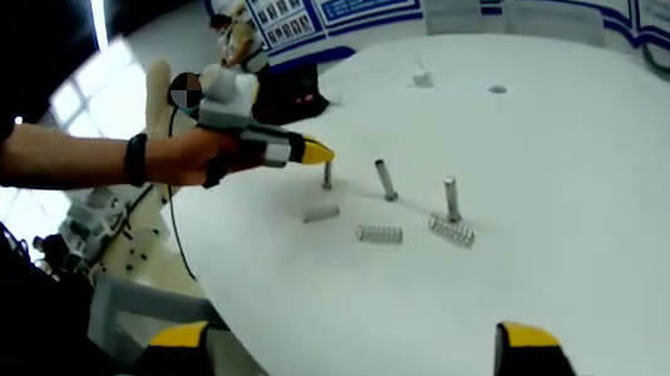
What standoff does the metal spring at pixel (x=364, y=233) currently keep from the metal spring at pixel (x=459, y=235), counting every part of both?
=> 3.0 cm
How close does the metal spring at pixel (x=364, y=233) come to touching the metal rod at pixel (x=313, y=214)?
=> 5.2 cm
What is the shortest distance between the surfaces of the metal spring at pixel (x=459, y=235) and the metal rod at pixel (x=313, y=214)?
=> 12.3 cm
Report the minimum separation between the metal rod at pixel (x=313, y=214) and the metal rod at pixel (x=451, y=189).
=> 14.0 cm
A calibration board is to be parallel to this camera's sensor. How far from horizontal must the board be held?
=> 54°
